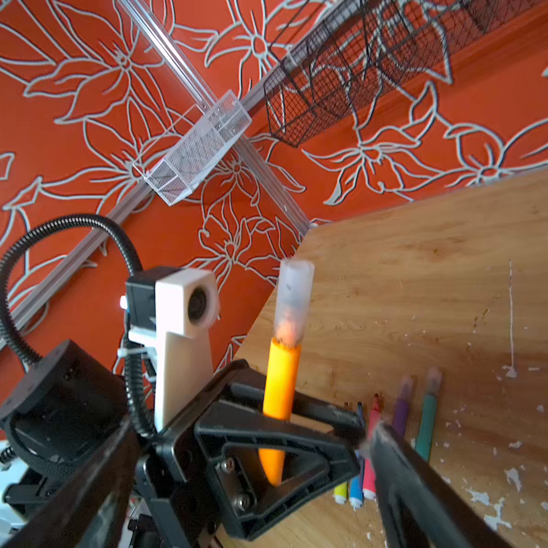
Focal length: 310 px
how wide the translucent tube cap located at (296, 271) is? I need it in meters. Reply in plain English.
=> The true width of the translucent tube cap located at (296, 271) is 0.015m.
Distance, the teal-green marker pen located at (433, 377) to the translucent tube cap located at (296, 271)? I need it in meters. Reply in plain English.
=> The distance separating the teal-green marker pen located at (433, 377) and the translucent tube cap located at (296, 271) is roughly 0.375m.
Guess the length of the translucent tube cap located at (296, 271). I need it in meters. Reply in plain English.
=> The object referred to as the translucent tube cap located at (296, 271) is roughly 0.039m long.
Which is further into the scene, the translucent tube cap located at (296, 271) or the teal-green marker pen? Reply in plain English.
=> Between the teal-green marker pen and the translucent tube cap located at (296, 271), the one that lies farther from the camera is the teal-green marker pen.
